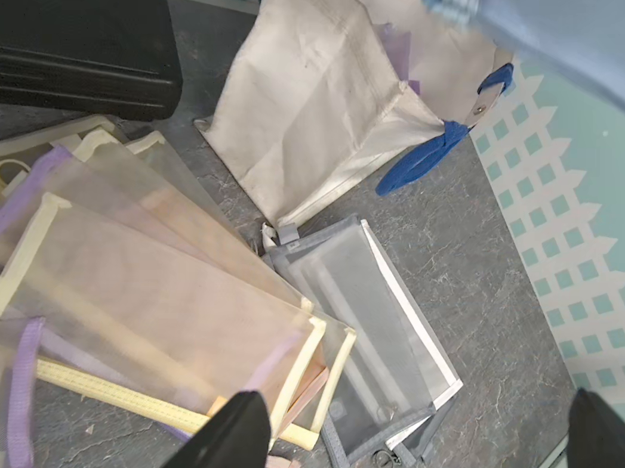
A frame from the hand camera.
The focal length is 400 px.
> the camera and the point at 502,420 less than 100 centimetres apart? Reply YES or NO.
YES
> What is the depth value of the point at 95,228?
~35.5 centimetres
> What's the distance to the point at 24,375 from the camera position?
~33.7 centimetres
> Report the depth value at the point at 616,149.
~55.4 centimetres
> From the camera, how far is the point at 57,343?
~35.6 centimetres
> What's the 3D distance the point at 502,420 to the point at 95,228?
~52.5 centimetres
